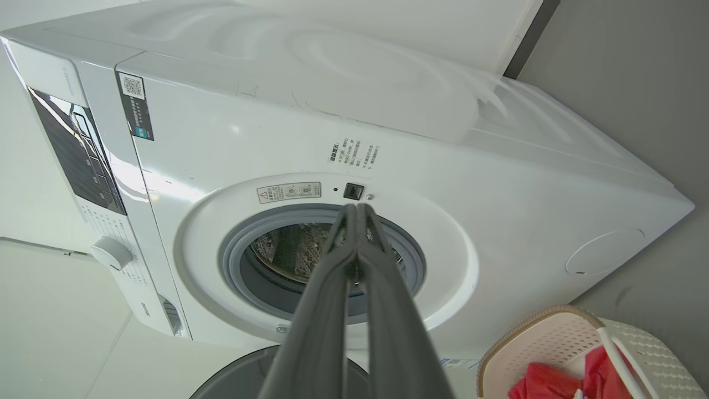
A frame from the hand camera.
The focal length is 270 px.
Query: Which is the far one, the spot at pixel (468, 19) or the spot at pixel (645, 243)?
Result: Farther: the spot at pixel (468, 19)
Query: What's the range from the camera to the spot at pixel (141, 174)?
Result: Somewhere near 30.8 cm.
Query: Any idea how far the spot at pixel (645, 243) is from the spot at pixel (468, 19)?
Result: ~64.6 cm
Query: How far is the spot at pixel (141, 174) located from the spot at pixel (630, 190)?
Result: I get 58.8 cm.
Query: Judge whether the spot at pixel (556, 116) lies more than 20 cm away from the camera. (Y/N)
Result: Y
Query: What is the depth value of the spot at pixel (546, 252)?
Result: Estimated at 39.1 cm.
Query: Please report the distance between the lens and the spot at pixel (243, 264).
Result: 48.2 cm or so.
